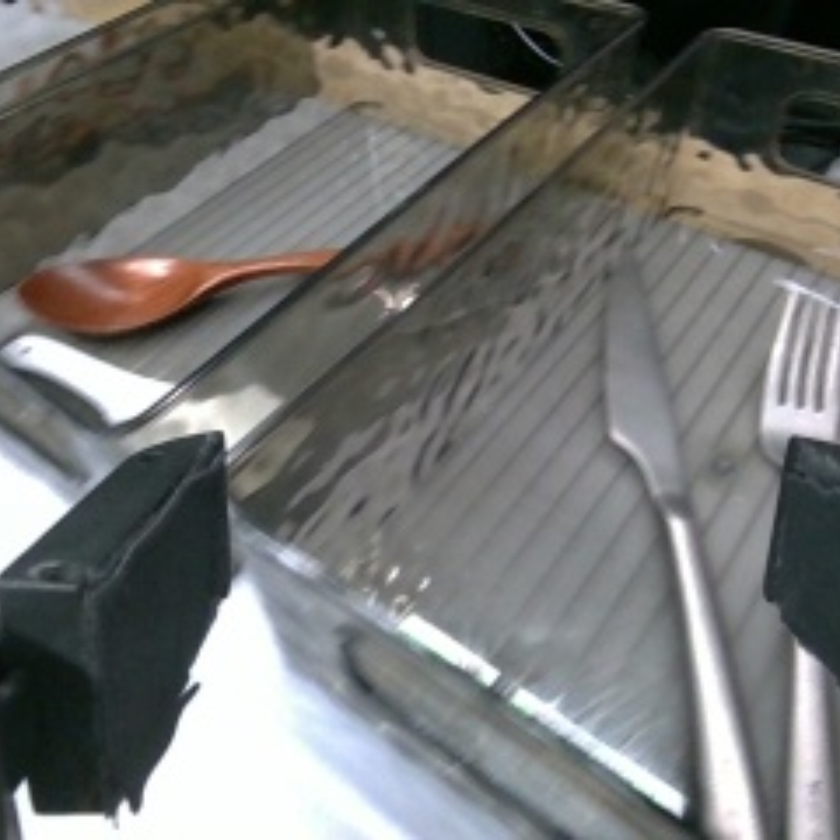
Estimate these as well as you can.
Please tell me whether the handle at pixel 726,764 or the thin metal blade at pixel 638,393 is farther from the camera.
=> thin metal blade
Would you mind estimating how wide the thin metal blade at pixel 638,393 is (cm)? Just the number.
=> 2.1
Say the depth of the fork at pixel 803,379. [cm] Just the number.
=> 26.0
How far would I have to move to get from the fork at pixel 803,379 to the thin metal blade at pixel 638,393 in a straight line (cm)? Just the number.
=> 5.8
